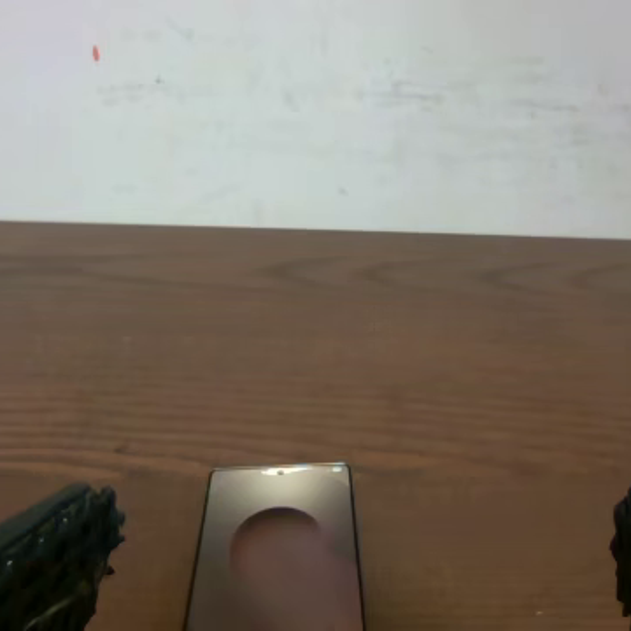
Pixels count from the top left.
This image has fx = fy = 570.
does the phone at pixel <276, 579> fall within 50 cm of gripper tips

yes

